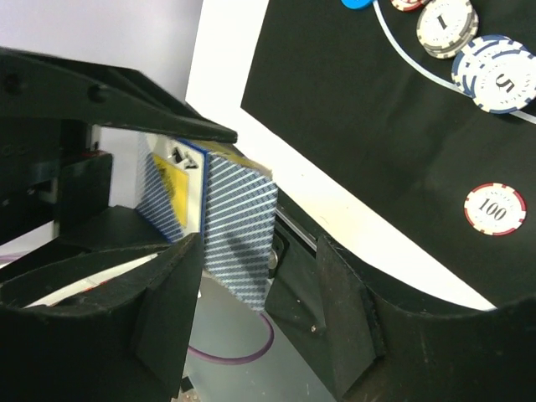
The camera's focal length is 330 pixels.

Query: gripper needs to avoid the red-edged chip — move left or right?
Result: left
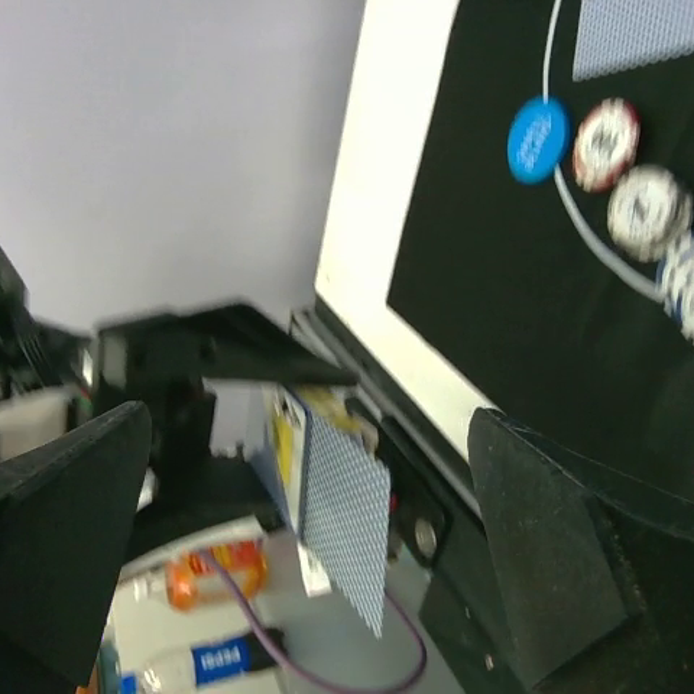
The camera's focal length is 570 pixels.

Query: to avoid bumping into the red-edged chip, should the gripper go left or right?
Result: left
